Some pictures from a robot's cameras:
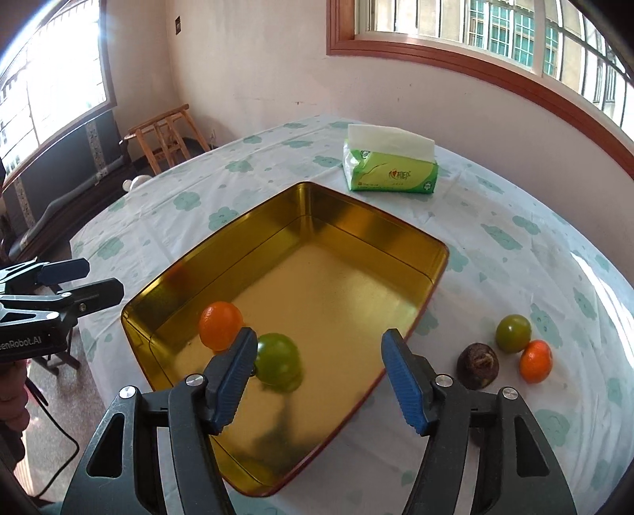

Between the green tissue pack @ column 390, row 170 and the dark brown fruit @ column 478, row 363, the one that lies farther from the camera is the green tissue pack.
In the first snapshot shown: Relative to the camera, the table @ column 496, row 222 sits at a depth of 30.0 centimeters.
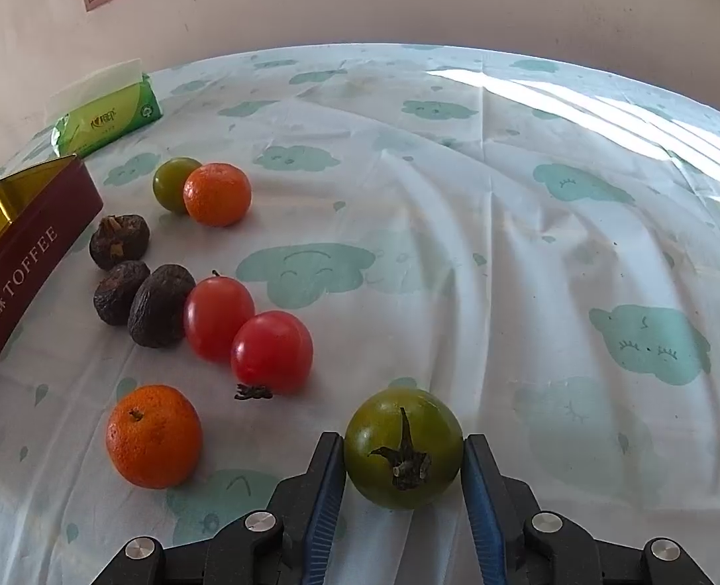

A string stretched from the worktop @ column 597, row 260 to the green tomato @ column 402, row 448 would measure 15.3 centimeters.
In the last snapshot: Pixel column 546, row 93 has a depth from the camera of 36.1 centimeters.
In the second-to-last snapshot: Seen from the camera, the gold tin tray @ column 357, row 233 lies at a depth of 26.3 centimeters.
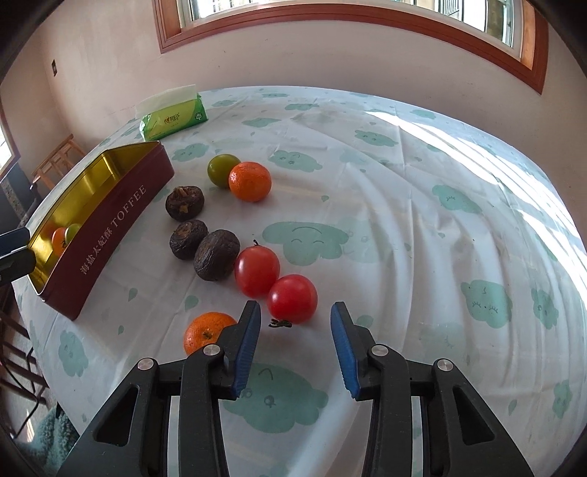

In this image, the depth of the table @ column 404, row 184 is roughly 22.1 centimeters.
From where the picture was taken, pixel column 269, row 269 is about 14.1 centimeters away.
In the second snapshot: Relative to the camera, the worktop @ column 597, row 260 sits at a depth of 18.6 centimeters.
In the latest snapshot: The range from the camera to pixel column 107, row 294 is 15.8 centimeters.
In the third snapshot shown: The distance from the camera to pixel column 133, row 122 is 50.1 centimeters.
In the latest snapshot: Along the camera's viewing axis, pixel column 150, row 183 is 22.3 centimeters out.
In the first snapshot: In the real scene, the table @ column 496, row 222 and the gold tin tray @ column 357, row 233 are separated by 23.8 centimeters, point to point.
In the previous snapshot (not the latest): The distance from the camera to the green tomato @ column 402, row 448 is 9.9 centimeters.
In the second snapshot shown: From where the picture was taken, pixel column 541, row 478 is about 11.9 centimeters away.
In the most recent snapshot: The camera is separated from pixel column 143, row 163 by 20.4 centimeters.
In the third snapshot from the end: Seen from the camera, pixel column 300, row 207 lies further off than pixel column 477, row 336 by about 9.5 centimeters.
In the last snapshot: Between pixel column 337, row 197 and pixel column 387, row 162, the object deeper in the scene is pixel column 387, row 162.
